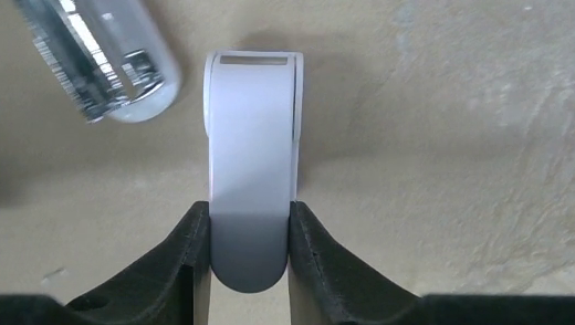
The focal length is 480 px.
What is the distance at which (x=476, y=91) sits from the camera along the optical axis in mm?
157

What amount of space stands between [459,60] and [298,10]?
53mm

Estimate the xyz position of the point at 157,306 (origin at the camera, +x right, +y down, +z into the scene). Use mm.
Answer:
(-19, 21, 68)

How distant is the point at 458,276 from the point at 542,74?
0.262ft

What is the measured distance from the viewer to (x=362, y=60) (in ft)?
0.512

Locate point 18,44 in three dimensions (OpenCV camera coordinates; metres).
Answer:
(-0.095, -0.042, 0.163)

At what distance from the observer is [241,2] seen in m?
0.151

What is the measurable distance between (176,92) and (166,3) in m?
0.029

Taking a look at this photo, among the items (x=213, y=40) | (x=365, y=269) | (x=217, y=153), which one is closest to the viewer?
(x=365, y=269)

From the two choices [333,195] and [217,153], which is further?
[333,195]

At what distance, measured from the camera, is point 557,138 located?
0.162m

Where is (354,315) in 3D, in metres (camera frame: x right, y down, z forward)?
(0.009, 0.021, 0.066)

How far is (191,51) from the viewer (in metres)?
0.159

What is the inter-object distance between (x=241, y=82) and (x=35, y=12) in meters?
0.062

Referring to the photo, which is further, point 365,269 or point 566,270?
point 566,270

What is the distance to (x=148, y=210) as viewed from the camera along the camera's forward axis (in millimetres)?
187

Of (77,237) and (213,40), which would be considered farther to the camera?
(77,237)

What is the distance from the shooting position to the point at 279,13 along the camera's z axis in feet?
0.498

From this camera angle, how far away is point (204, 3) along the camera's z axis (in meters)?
0.152

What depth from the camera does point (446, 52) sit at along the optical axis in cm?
15.3

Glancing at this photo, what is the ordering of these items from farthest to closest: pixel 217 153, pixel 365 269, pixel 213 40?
1. pixel 213 40
2. pixel 217 153
3. pixel 365 269

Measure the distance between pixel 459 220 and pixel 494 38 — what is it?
0.213 ft

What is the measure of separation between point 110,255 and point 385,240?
0.370 feet
